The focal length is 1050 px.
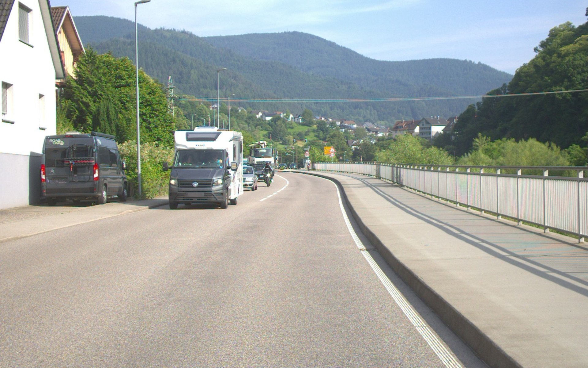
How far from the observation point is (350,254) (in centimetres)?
1843

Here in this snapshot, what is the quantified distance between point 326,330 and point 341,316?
111 cm

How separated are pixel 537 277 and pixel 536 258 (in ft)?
7.66

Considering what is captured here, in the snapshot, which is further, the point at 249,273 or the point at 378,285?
the point at 249,273

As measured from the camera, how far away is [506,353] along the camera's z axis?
25.4ft

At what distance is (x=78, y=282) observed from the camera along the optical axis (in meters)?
13.6

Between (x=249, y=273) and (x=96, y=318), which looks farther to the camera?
(x=249, y=273)

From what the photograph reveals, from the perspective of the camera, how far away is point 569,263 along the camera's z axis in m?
14.0

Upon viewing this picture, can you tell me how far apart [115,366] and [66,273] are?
6.84m

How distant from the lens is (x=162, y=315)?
423 inches

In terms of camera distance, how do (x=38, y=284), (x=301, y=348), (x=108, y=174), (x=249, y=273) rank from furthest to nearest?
(x=108, y=174)
(x=249, y=273)
(x=38, y=284)
(x=301, y=348)

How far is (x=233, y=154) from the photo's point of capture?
40102 millimetres

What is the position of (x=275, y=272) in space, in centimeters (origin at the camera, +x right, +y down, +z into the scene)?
(-24, 132, 1524)

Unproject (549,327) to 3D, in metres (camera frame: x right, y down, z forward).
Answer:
(2.14, 1.22, 8.71)

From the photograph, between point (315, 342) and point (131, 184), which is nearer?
point (315, 342)

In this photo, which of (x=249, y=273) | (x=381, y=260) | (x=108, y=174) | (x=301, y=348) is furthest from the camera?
(x=108, y=174)

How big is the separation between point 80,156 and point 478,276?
2551 cm

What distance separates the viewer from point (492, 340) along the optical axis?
27.3 feet

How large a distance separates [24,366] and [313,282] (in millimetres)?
6300

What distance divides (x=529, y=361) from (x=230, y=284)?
6.70m

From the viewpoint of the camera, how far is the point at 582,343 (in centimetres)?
805

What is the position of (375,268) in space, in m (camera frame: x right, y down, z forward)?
(1.26, 1.33, 15.91)

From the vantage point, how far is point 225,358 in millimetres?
8409
